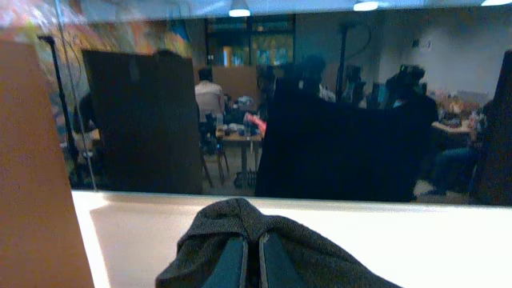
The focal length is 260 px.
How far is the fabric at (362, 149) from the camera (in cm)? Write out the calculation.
True span ≈ 36.7 cm
Opposite edges: (265, 136), (421, 157)
Span in pixels = √((421 − 265)² + (157 − 136)²) = 157 px
Depth = focal length × true span / span in pixels = 260 × 36.7 / 157 = 60.8 cm
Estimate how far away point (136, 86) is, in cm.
64.5
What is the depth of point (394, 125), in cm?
58.9
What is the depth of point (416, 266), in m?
0.617
